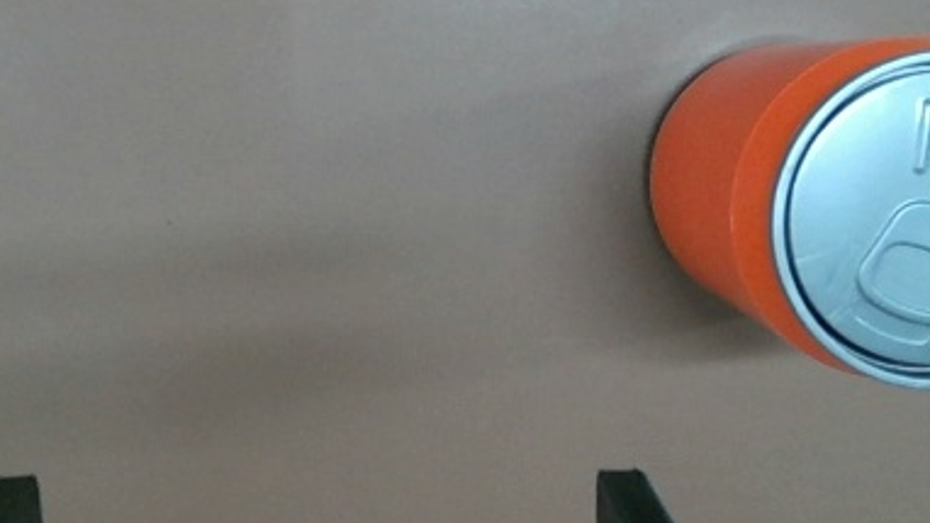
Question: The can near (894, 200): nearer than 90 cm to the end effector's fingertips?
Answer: Yes

